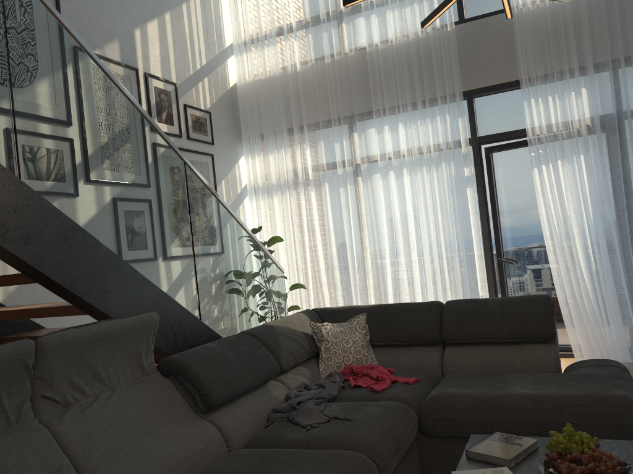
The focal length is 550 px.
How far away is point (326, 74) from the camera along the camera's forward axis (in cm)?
541

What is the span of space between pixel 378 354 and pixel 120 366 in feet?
5.64

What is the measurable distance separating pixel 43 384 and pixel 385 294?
147 inches

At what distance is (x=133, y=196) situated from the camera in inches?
106

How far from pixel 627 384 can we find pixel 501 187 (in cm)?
288

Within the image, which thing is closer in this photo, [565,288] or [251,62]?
[565,288]

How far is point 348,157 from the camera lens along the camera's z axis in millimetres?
5329

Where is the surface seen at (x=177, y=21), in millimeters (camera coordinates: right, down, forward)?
(-1298, -2011, 5104)

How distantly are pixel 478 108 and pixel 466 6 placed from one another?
97 cm

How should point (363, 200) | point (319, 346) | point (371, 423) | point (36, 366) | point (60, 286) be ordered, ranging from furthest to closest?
point (363, 200) → point (319, 346) → point (371, 423) → point (60, 286) → point (36, 366)

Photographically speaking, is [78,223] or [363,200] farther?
[363,200]

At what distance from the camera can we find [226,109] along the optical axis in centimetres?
573

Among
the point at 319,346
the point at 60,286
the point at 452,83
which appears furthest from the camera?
the point at 452,83

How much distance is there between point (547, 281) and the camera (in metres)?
5.02

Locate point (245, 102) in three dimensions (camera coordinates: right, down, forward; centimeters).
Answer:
(-76, -144, 583)

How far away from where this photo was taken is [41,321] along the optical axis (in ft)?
11.4

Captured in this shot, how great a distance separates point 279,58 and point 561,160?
9.44 feet

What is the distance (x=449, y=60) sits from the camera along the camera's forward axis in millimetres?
5030

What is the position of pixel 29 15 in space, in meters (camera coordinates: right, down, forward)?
(-1.18, -0.91, 2.25)

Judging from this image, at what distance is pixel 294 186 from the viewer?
18.5ft

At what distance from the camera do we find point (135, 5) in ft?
15.1

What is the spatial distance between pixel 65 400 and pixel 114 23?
3.34 metres

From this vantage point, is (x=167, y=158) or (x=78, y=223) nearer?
(x=78, y=223)
